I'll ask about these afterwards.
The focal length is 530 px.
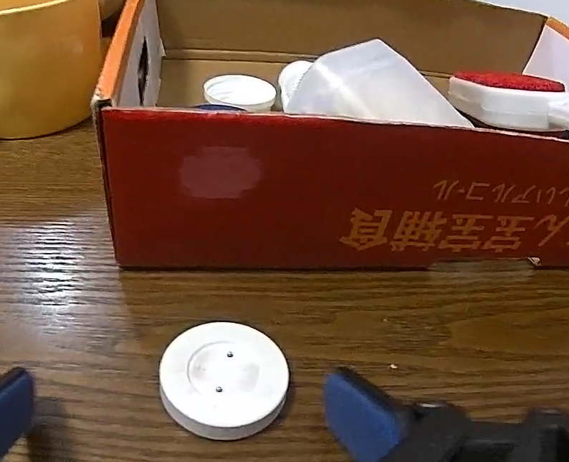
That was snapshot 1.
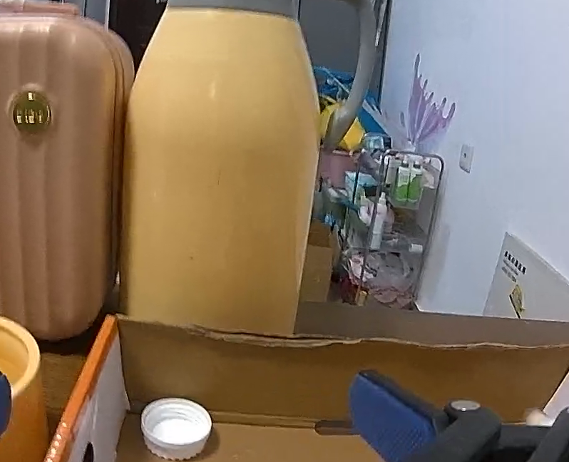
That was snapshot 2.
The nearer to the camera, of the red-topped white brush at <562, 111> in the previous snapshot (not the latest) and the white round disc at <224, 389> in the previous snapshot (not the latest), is the white round disc.
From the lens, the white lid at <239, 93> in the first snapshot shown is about 12 inches away.
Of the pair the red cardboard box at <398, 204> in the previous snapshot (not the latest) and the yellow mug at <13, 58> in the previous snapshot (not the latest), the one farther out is the yellow mug.
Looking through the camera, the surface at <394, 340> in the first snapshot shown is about 8 inches away.
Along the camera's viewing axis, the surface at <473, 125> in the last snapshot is 68 inches out.
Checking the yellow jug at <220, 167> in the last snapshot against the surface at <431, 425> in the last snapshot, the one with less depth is the surface at <431, 425> in the last snapshot.
